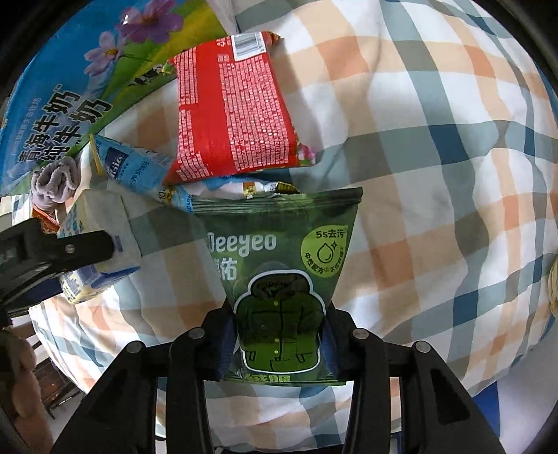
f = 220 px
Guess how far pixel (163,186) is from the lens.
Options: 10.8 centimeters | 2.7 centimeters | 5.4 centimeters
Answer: 10.8 centimeters
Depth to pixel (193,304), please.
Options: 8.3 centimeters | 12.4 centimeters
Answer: 12.4 centimeters
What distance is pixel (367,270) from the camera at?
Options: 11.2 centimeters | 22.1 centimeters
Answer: 11.2 centimeters
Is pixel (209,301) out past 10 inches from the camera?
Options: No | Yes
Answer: No
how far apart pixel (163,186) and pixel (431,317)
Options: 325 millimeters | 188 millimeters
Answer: 188 millimeters
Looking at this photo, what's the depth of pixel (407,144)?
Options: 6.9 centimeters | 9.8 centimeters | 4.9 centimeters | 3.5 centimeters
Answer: 9.8 centimeters
